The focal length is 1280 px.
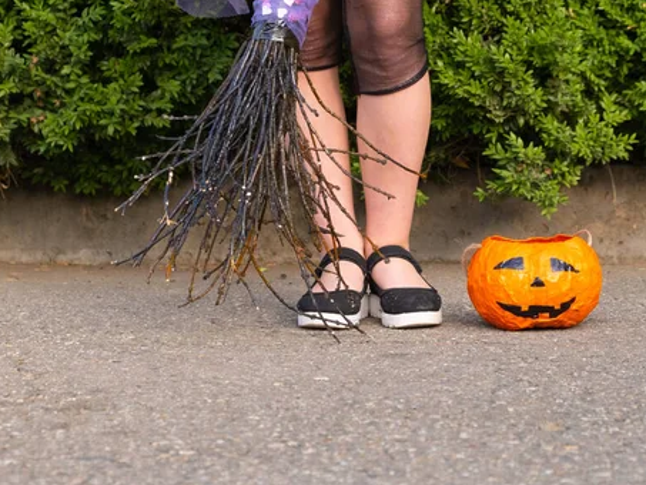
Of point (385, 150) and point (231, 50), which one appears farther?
point (231, 50)

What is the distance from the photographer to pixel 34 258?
501 centimetres

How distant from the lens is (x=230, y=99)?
10.6 feet

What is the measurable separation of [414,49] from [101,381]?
129 centimetres

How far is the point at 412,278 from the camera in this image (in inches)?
139

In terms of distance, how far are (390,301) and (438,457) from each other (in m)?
1.21

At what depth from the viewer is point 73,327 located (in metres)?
3.57

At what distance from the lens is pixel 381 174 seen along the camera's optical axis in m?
3.57

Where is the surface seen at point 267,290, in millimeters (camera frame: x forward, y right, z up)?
(4408, -191, -164)

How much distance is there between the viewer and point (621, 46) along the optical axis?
4.46 metres

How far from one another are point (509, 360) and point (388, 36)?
3.15 feet

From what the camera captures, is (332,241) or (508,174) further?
(508,174)

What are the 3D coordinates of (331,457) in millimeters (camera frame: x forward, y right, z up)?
(2277, 15, -381)

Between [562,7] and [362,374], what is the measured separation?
6.61 feet

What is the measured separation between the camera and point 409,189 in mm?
3586

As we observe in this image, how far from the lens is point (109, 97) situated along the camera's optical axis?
448cm

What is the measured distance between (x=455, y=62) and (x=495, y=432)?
2.25m

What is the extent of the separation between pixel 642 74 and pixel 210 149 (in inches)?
79.0

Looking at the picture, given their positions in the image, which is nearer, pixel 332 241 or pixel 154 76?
pixel 332 241

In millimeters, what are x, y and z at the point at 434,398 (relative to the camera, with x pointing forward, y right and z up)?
(2661, 231, -324)

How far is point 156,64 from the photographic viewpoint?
4.56m
